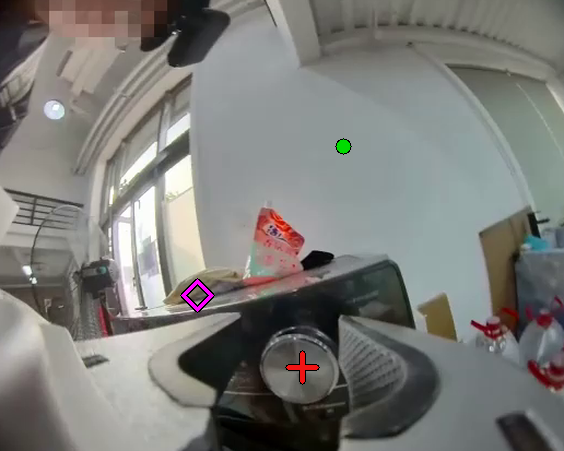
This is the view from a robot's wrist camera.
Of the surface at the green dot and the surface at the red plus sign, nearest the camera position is the surface at the red plus sign.
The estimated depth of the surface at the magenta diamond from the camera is forty-one centimetres.
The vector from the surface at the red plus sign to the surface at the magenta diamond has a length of forty-one centimetres.
